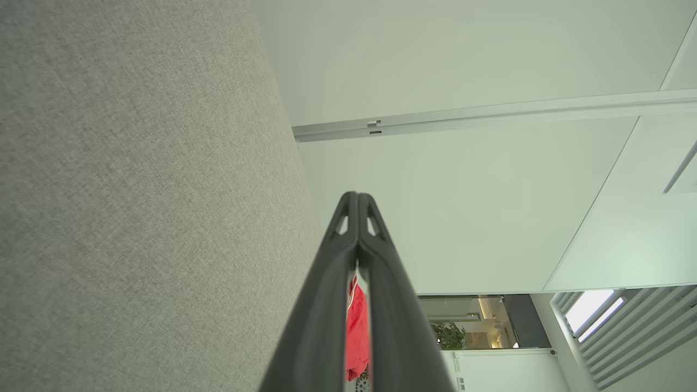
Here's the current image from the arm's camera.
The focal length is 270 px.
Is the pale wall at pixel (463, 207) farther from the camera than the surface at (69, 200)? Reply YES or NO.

YES

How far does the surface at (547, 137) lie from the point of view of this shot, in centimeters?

Approximately 70 centimeters.

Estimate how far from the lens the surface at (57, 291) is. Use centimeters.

Close to 11 centimeters.

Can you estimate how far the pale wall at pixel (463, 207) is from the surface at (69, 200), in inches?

They're about 37 inches apart.

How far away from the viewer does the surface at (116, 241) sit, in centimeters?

13 centimeters from the camera.

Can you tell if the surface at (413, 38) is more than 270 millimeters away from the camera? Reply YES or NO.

YES

